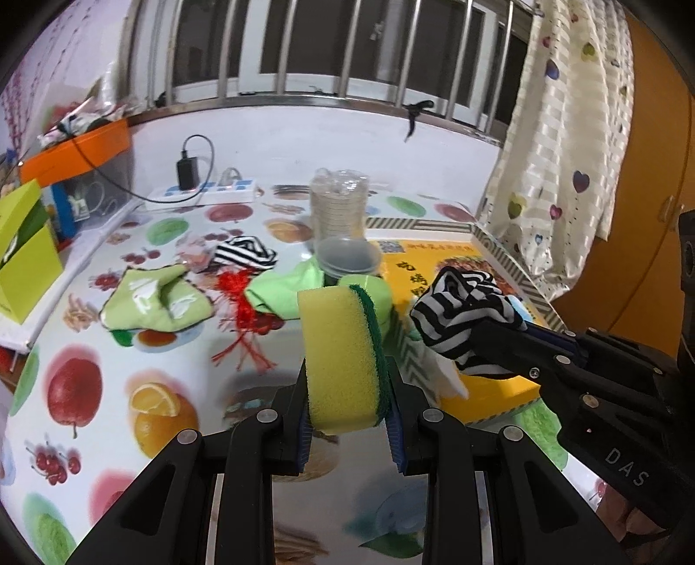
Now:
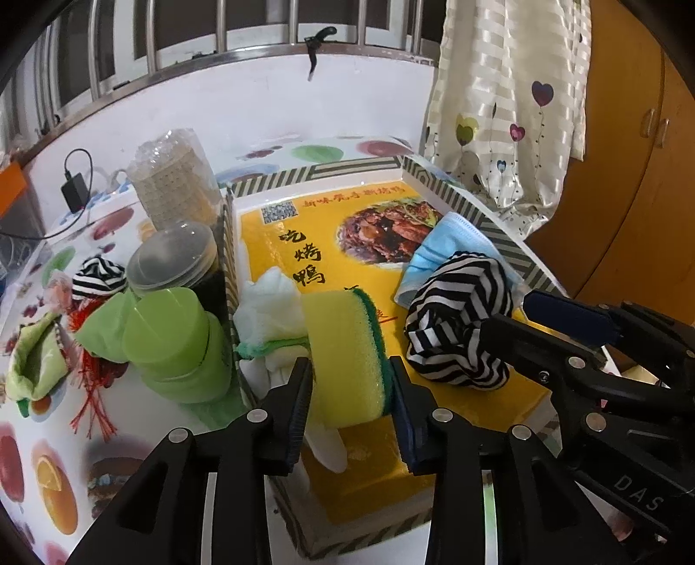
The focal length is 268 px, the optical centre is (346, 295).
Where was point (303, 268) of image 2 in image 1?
[417, 288]
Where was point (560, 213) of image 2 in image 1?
[580, 284]
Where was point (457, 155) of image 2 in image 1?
[505, 226]
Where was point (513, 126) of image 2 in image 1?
[553, 207]
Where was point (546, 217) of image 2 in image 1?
[568, 287]
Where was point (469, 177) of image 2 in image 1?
[511, 245]
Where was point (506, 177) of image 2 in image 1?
[541, 249]
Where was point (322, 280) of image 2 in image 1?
hidden
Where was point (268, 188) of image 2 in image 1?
[384, 227]
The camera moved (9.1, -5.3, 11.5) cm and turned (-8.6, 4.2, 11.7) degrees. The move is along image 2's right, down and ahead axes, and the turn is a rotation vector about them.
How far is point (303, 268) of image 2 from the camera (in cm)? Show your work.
Same point in image 1: (417, 288)
Lens distortion: small
Corrected for the turn = (417, 288) rotated by (8.6, -4.2, -11.7) degrees = (391, 236)
Parallax in x = 391 - 303 = 88 px
Pixels from centre = 391 - 346 = 45 px
Depth = (focal length × move right - pixels from centre × move ahead) / parallax = (268 × 9.1 - 45 × 11.5) / 88 = (2438.8 - 517.5) / 88 = 1921.3 / 88 = 21.8 cm
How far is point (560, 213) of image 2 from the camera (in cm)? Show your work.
Same point in image 1: (580, 284)
Lens distortion: too large to triangulate
Depth by eye ≈ 65.0 cm
